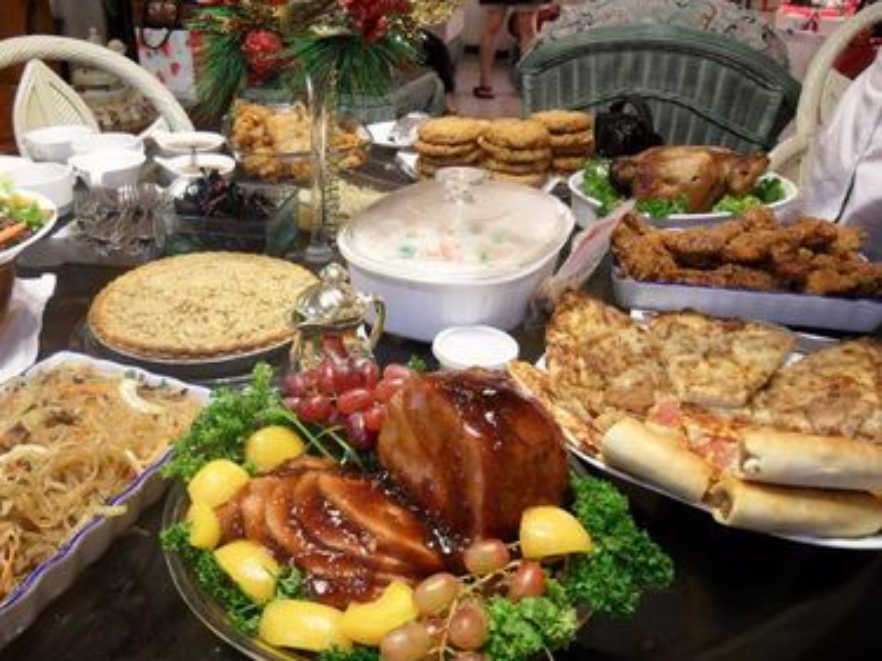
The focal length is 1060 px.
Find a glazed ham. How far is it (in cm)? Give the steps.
Position in the image: (335, 530)
Edge pixels: (234, 499), (445, 565)
Apparent span = sqrt((445 - 234)^2 + (565 - 499)^2) = 221 px
Actual span ≈ 16.4 cm
Depth = focal length * actual span / apparent span = 1060 * 16.4 / 221 = 78.7 cm
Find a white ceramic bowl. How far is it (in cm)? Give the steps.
Position in the image: (676, 219)
Edge pixels: (572, 208), (796, 208)
Apparent span = 796 - 572 = 224 px
Actual span ≈ 30.4 cm
Depth = focal length * actual span / apparent span = 1060 * 30.4 / 224 = 143.9 cm
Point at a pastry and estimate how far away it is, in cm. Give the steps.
Position in the image: (198, 306)
Edge pixels: (90, 318), (313, 281)
Apparent span = sqrt((313 - 90)^2 + (318 - 281)^2) = 226 px
Actual span ≈ 25.3 cm
Depth = focal length * actual span / apparent span = 1060 * 25.3 / 226 = 118.7 cm
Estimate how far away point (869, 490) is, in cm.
82.0
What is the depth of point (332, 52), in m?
1.239
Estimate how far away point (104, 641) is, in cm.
80.4
